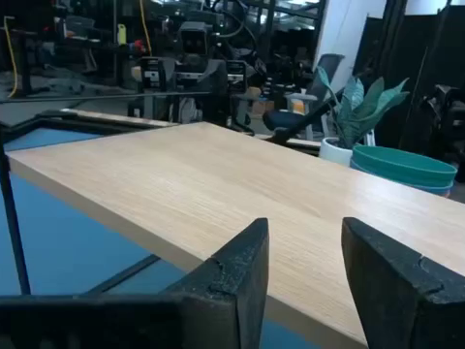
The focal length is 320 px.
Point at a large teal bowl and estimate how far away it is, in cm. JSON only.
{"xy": [406, 168], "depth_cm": 34.4}
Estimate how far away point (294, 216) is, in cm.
19.0
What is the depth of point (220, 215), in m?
0.175
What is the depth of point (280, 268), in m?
0.141
